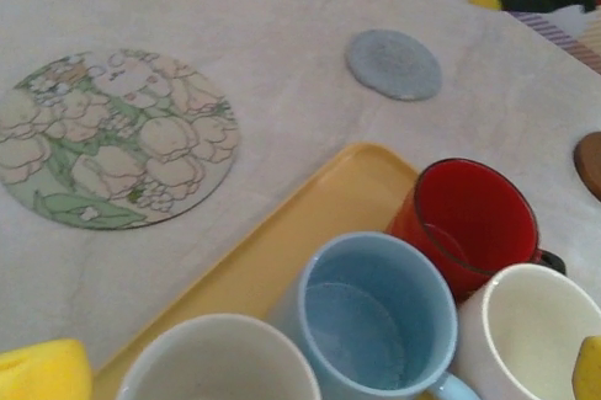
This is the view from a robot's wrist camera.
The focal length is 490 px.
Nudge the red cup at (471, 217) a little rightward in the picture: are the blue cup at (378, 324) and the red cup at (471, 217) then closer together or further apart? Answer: Further apart.
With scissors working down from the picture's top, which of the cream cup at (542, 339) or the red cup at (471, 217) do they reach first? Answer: The red cup.
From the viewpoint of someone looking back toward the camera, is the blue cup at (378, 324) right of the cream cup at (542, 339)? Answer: Yes.
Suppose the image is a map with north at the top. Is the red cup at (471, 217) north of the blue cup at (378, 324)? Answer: Yes.
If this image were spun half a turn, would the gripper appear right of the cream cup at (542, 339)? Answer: Yes.
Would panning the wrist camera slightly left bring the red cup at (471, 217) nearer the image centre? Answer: No.
